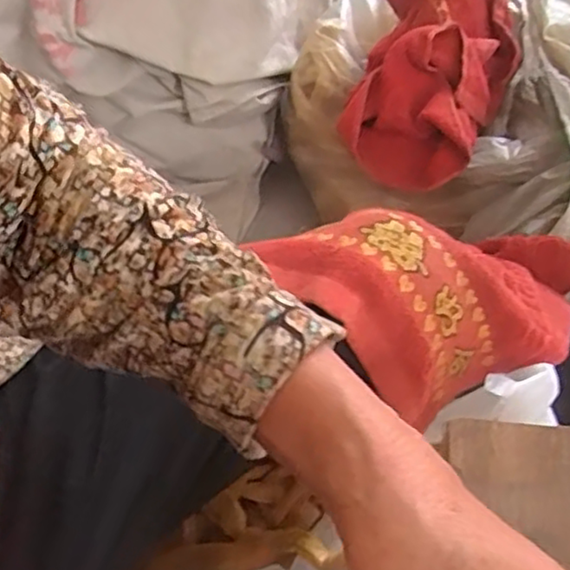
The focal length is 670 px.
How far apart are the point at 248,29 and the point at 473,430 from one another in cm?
51.2

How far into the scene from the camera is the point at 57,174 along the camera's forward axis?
0.287 meters

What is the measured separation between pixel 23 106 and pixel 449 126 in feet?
1.584

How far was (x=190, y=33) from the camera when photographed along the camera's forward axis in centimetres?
69.4

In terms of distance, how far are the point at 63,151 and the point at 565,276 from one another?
0.464 meters

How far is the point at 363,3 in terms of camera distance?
2.535ft

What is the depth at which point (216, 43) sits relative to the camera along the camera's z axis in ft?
2.309

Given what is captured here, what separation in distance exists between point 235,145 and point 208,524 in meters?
0.437

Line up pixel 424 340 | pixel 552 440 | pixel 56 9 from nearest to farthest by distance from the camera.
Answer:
1. pixel 552 440
2. pixel 424 340
3. pixel 56 9

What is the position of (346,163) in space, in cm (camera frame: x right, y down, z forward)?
(6.8, -13.4, 73.9)

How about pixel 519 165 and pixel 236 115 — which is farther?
pixel 236 115

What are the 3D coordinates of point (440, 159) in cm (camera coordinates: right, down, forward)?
(15.8, -12.7, 67.7)

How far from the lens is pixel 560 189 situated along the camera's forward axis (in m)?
0.631

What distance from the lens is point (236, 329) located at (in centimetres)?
26.1

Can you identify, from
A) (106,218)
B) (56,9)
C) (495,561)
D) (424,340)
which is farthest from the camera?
(56,9)

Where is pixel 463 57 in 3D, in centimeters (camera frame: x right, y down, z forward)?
(18.7, -23.8, 69.6)

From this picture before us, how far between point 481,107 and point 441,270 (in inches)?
12.34

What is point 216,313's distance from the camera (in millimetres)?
266

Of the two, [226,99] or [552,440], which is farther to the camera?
[226,99]

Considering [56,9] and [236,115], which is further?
[236,115]

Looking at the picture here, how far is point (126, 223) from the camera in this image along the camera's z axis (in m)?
0.281

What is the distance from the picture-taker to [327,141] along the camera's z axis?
74.7 cm

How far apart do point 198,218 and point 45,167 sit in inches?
2.63
